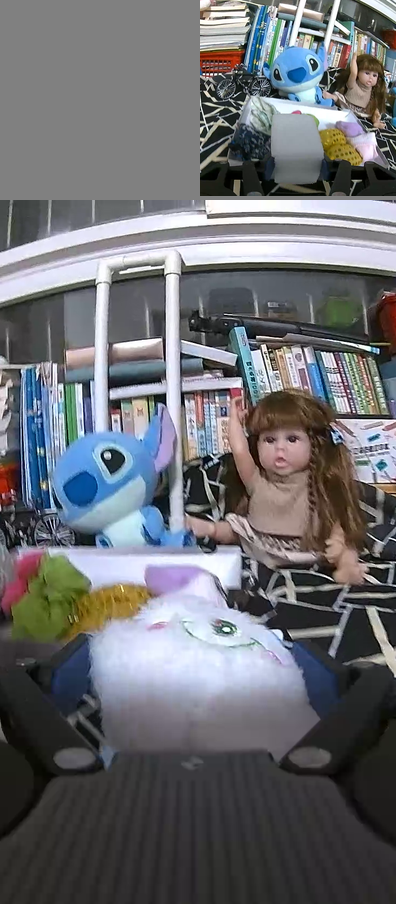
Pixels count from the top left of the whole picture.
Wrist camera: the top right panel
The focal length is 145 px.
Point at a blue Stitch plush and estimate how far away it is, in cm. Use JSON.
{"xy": [296, 74], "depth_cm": 34.6}
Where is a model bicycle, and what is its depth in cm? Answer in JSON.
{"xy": [242, 84], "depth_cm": 41.6}
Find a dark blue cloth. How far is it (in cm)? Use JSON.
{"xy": [252, 142], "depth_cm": 22.0}
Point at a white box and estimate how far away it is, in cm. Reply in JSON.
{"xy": [314, 110], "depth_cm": 40.5}
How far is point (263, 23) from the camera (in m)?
0.36
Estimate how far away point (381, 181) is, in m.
0.06
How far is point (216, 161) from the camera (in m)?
0.21
